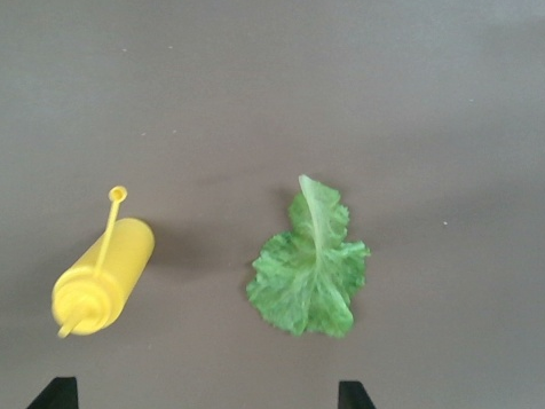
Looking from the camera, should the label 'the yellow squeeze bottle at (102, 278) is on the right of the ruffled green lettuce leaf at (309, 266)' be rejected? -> yes
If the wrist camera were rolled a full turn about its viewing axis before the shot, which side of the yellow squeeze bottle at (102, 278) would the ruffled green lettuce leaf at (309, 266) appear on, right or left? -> right
